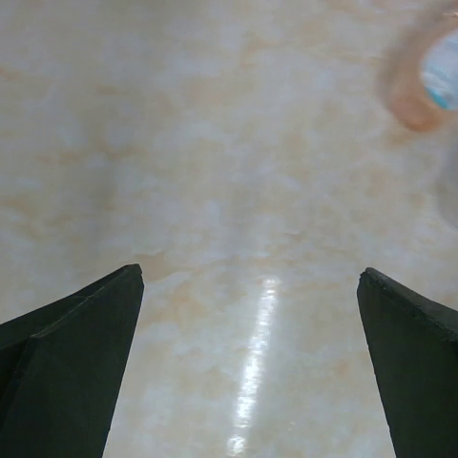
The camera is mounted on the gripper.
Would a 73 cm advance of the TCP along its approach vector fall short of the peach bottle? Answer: No.
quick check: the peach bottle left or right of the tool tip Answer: right
